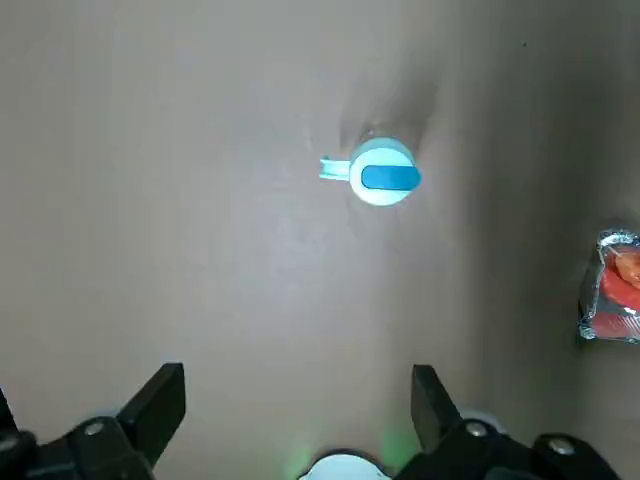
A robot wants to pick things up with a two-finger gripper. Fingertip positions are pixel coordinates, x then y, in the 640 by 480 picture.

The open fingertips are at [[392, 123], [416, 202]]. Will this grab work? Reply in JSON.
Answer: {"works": true}

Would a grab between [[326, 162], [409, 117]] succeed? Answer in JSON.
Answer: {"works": false, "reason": "slips"}

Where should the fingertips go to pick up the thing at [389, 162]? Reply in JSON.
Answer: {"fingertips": [[340, 177], [427, 160]]}

